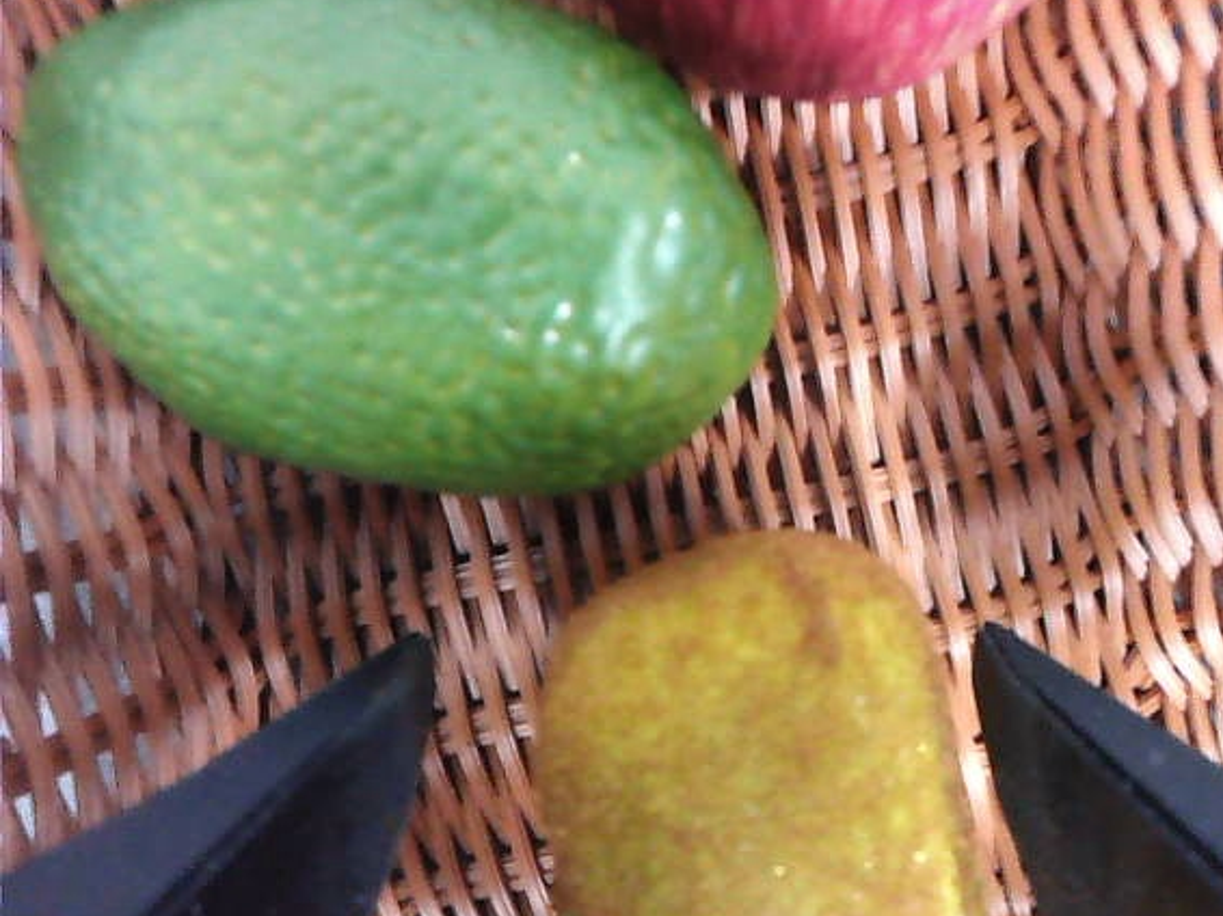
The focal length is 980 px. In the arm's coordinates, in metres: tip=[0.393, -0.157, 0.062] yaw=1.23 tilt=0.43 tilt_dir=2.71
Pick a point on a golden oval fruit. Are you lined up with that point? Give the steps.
Golden oval fruit: at (746, 744)
Going straight down, the gripper lands at: (715, 656)
Offset right in the image ≈ 0.002 m
Offset up in the image ≈ -0.006 m
Image right, in the arm's axes = (cos(yaw), sin(yaw)) = (cos(1.23), sin(1.23)) = (0.334, 0.942)
Image up, in the arm's axes = (-sin(yaw), cos(yaw)) = (-0.942, 0.334)
Move = offset right * image right + offset up * image up = 0.002 * (0.334, 0.942) + (-0.006) * (-0.942, 0.334) = (0.006, 0.000) m
New position = tip + move = (0.393, -0.157) + (0.006, 0.000) = (0.399, -0.157) m
Distance to move = sqrt(0.006^2 + 0.000^2) = 0.006 m
Lined up (within 0.02 m)? 0.006 < 0.02, so yes
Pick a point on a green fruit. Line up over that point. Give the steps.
Green fruit: at (398, 225)
Going straight down, the gripper lands at: (715, 656)
Offset right in the image ≈ -0.031 m
Offset up in the image ≈ 0.046 m
Image right, in the arm's axes = (cos(yaw), sin(yaw)) = (cos(1.23), sin(1.23)) = (0.334, 0.942)
Image up, in the arm's axes = (-sin(yaw), cos(yaw)) = (-0.942, 0.334)
Move = offset right * image right + offset up * image up = -0.031 * (0.334, 0.942) + 0.046 * (-0.942, 0.334) = (-0.054, -0.014) m
New position = tip + move = (0.393, -0.157) + (-0.054, -0.014) = (0.339, -0.171) m
Distance to move = sqrt((-0.054)^2 + (-0.014)^2) = 0.056 m
Lined up already (within 0.02 m)? 0.056 >= 0.02, so no
